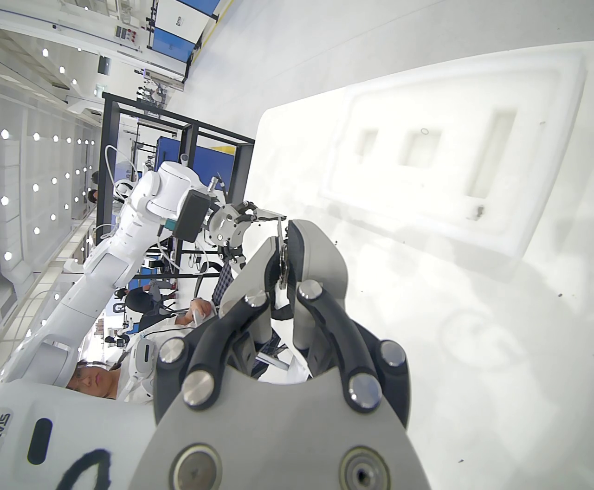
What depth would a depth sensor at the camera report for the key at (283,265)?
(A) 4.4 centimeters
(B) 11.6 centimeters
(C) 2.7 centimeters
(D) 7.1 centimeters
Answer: (B)
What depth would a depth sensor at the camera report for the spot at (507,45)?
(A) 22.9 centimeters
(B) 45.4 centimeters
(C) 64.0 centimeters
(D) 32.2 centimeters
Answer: (C)
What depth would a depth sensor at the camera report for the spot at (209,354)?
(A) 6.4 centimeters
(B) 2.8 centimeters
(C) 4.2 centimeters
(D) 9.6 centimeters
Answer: (A)
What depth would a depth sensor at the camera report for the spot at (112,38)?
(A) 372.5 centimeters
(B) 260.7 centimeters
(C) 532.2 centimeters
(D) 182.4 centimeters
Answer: (A)
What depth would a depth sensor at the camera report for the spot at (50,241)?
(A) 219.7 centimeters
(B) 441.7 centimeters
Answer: (B)
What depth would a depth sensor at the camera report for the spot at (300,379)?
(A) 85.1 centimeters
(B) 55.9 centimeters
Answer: (A)
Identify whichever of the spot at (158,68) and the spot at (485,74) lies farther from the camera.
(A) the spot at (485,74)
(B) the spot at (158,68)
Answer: (B)
